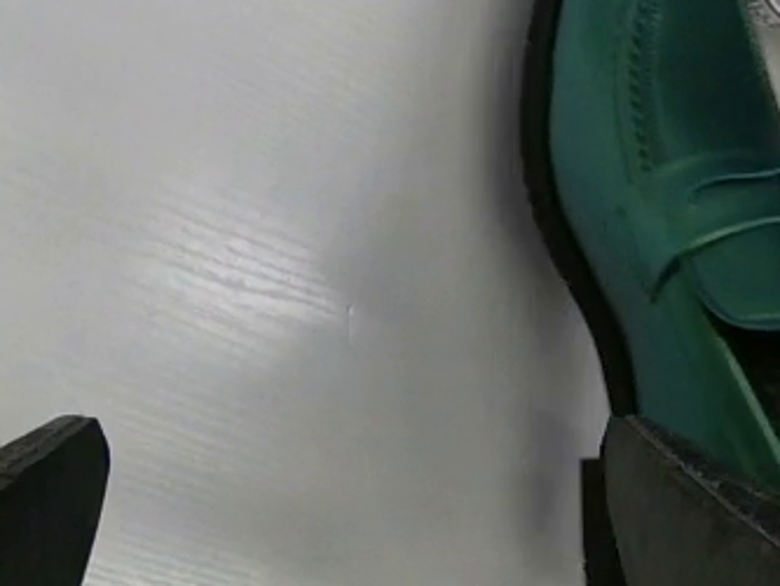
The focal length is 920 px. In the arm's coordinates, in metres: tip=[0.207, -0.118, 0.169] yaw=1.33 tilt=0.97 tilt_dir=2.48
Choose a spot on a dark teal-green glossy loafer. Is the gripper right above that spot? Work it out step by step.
Dark teal-green glossy loafer: pixel (706, 259)
Going straight down, the gripper lands at: (108, 376)
Offset right in the image ~ 0.140 m
Offset up in the image ~ 0.034 m
Image right, in the arm's axes = (cos(yaw), sin(yaw)) = (cos(1.33), sin(1.33)) = (0.238, 0.971)
Image up, in the arm's axes = (-sin(yaw), cos(yaw)) = (-0.971, 0.238)
Move = offset right * image right + offset up * image up = 0.140 * (0.238, 0.971) + 0.034 * (-0.971, 0.238) = (0.000, 0.144) m
Target = tip + move = (0.207, -0.118) + (0.000, 0.144) = (0.207, 0.026) m
Length of the move = sqrt(0.000**2 + 0.144**2) = 0.144 m
Lined up (within 0.02 m)? 0.144 >= 0.02, so no
